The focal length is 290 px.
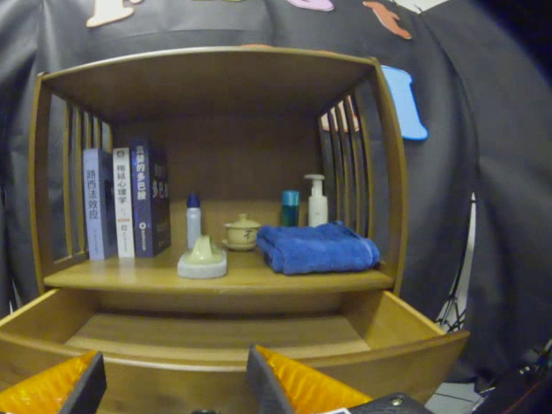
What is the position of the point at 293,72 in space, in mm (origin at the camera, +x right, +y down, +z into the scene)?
(52, -272, 466)

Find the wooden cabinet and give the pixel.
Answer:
(217,181)

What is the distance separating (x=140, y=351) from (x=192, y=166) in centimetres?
52.1

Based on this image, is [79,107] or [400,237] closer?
[400,237]

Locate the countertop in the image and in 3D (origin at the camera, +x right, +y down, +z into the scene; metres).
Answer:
[136, 276], at (-0.201, 0.116, 0.375)

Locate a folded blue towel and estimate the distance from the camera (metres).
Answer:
[318,248], 0.432 metres

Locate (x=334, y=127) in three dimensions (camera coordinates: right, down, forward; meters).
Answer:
(0.149, -0.212, 0.648)

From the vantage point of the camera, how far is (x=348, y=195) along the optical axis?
23.45 inches

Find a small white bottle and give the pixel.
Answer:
(193, 220)

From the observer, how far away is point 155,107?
0.586m

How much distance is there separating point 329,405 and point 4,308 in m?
0.818

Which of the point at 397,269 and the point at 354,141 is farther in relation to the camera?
the point at 354,141

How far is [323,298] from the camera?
20.81 inches

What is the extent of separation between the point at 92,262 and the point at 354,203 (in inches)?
20.83

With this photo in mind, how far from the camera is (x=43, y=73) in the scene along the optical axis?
0.326 metres

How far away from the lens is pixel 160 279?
0.369m

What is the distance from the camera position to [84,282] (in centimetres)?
32.2

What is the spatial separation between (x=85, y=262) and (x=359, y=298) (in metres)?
0.503

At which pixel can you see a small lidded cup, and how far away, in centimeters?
(241,232), 60.3 centimeters

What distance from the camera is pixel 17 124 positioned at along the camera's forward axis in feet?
1.810

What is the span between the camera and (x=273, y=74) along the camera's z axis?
1.556 ft

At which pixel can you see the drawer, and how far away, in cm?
[217, 339], 40.2 cm

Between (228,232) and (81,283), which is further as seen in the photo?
(228,232)
